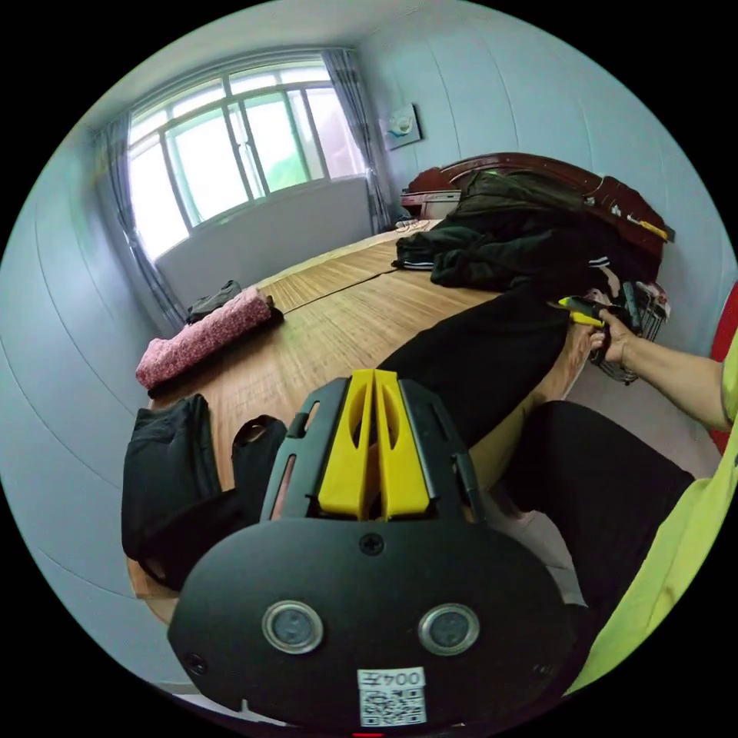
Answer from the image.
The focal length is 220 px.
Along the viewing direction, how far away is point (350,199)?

84.5 inches.

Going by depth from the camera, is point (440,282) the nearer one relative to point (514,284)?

Nope.

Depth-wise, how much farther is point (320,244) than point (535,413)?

76.9 inches.

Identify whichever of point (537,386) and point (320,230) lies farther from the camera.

Point (320,230).

